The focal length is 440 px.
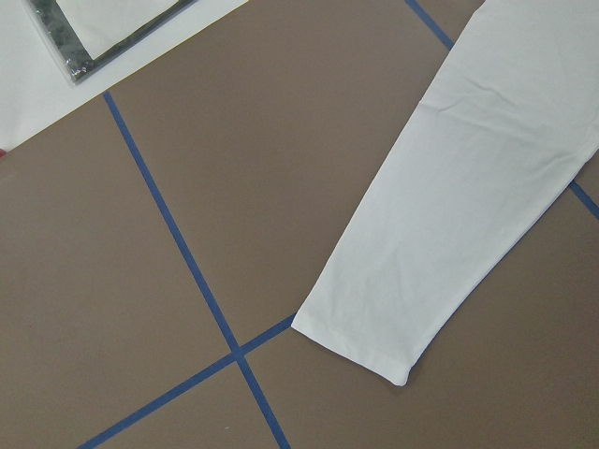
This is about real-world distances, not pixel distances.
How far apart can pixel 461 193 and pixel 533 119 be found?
0.12 metres

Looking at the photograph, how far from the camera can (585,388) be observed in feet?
1.35

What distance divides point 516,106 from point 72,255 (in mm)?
555

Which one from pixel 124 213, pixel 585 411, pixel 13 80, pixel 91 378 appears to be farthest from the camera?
pixel 13 80

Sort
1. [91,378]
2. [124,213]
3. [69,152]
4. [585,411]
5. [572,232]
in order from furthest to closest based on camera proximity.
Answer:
[69,152] > [124,213] > [91,378] > [572,232] > [585,411]

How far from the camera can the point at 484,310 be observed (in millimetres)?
443

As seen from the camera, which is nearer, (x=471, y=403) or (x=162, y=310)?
(x=471, y=403)

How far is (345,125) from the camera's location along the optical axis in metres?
0.52

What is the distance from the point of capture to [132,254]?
524 millimetres

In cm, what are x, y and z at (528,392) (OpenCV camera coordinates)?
(22.0, 15.9, 41.8)

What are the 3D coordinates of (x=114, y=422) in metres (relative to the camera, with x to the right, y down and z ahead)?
(-0.203, 0.214, 0.475)

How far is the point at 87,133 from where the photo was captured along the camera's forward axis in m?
0.58

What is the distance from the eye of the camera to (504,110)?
0.49 meters

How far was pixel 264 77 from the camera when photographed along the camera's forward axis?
0.56m

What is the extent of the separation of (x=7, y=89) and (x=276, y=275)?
2.069 feet

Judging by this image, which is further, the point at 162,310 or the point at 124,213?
the point at 124,213

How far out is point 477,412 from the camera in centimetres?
42.1

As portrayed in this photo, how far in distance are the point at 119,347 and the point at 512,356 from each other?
0.42 meters

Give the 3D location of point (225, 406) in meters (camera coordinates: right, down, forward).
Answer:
(-0.079, 0.190, 0.461)

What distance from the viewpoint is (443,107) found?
1.663 ft

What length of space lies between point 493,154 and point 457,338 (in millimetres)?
205

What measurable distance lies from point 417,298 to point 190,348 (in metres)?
0.25

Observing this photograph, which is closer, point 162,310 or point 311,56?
point 162,310
